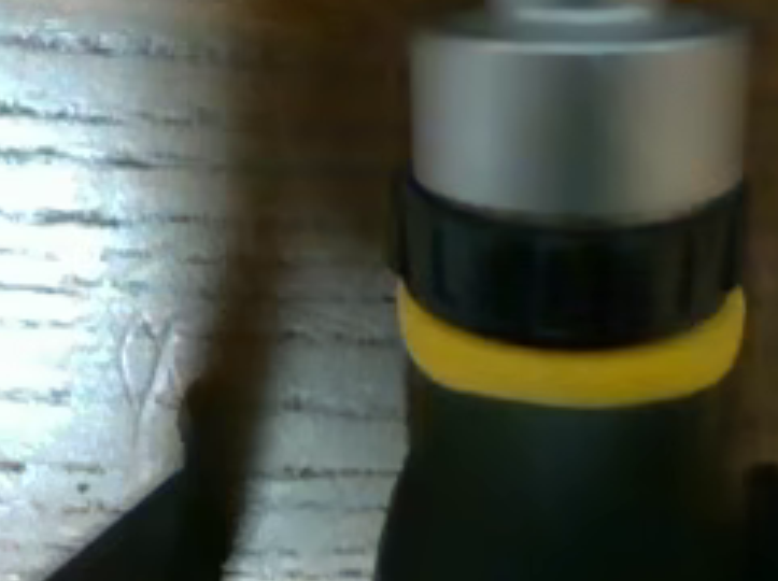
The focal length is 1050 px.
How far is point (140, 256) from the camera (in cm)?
8.8
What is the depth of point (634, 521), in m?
0.07
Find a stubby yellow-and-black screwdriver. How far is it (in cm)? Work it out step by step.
Location: (560, 560)
Edges: (411, 171), (740, 171)
Apparent span = 740 - 411 = 329 px
True span ≈ 2.2 cm
Depth = focal length * true span / apparent span = 1050 * 2.2 / 329 = 7.0 cm
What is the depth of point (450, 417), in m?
0.07
